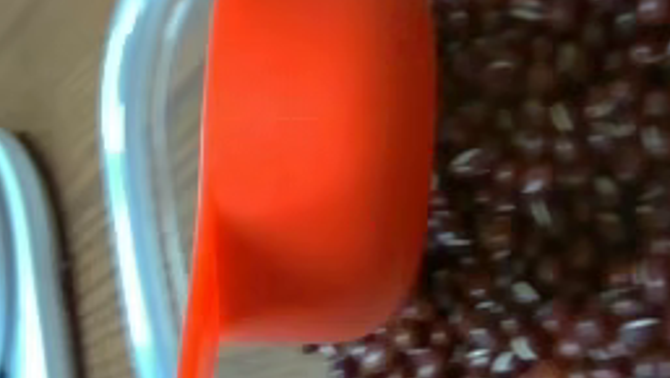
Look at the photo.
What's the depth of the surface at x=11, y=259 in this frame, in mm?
354 millimeters
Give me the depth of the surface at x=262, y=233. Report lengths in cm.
10.5 centimeters
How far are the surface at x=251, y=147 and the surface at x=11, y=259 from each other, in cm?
28.3 centimeters
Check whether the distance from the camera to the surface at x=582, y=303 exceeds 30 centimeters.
no
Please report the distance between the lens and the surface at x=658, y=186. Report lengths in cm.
14.1 centimeters
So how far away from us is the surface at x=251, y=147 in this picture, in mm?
105 millimeters
